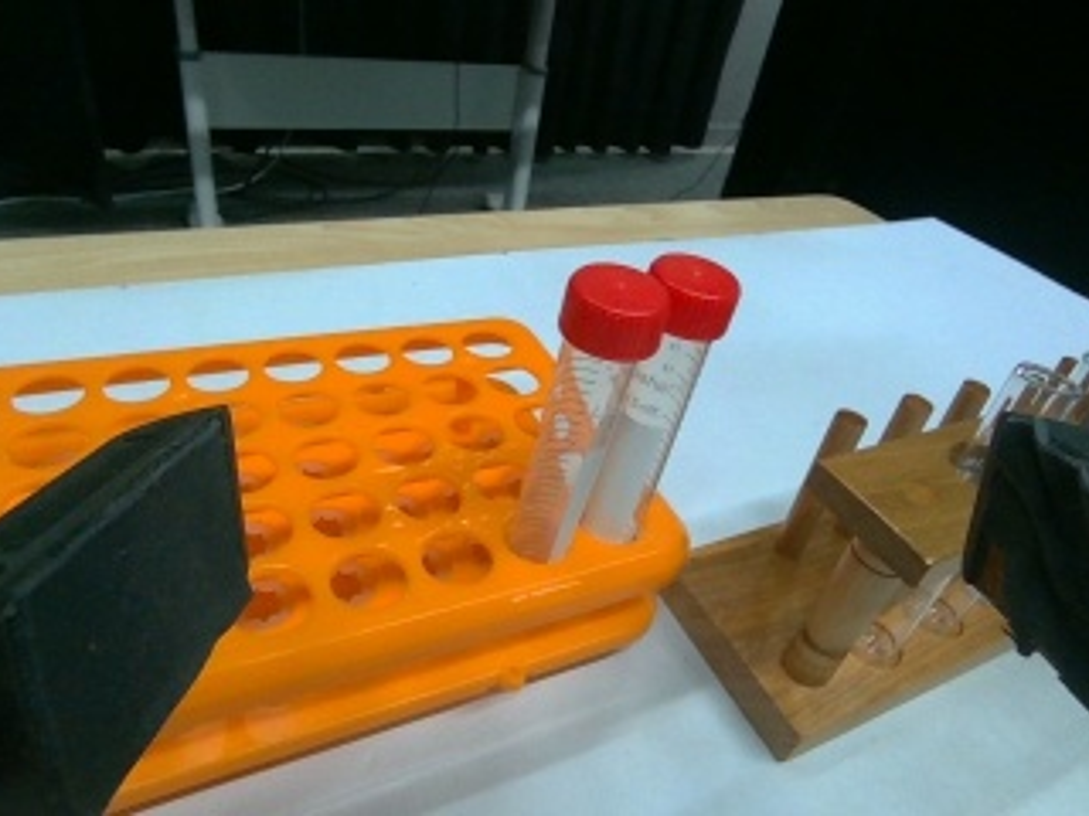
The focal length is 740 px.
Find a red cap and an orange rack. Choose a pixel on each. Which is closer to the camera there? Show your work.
Red cap: pixel (617, 300), depth ~ 14.1 cm
Orange rack: pixel (399, 620), depth ~ 16.7 cm
Comparison: 14.1 < 16.7
Answer: red cap
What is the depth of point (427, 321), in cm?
36.0
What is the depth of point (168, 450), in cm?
6.9
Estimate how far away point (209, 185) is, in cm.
153.1
